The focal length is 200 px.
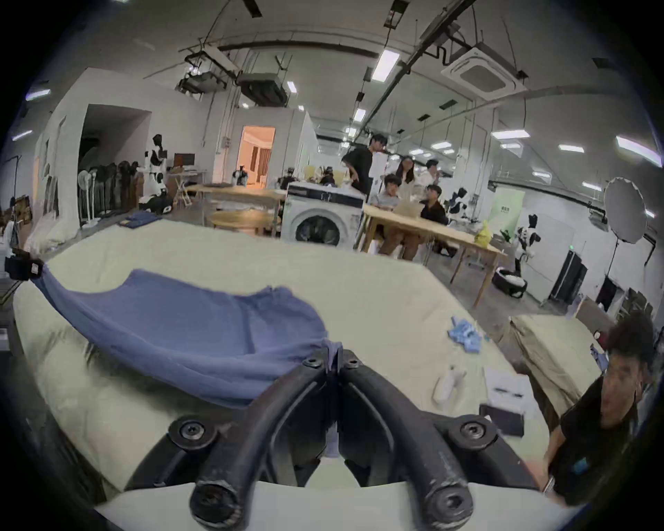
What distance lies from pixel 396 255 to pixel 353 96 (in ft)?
26.816

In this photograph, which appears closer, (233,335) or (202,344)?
(202,344)

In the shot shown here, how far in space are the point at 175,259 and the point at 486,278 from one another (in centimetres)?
275.1

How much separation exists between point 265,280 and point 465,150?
7226 mm

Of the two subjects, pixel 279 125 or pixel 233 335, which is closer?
pixel 233 335

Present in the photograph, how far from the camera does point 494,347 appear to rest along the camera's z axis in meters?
0.497

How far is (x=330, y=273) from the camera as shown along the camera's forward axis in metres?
0.770

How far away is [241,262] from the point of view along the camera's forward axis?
697 millimetres

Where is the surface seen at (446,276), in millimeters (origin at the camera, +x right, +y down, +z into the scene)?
(1817, 163, 2777)

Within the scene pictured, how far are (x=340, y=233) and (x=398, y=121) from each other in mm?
8721

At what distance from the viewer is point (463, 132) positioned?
4608mm

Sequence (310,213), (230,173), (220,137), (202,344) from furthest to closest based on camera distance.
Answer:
(230,173), (220,137), (310,213), (202,344)

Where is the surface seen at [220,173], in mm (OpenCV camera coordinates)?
(-3560, -2945, 5181)

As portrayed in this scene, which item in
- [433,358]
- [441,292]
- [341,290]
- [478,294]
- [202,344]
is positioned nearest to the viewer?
[202,344]

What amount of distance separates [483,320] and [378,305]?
1974 mm

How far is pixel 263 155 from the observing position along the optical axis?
222.26 inches

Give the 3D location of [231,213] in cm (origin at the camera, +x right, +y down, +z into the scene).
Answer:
(-109.1, -57.3, 191.8)

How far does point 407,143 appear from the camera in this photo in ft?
24.142

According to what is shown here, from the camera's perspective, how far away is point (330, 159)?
7599 millimetres

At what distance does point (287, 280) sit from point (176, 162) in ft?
18.107

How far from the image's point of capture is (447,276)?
9.134 feet

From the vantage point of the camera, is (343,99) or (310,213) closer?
(310,213)

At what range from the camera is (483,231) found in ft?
5.132
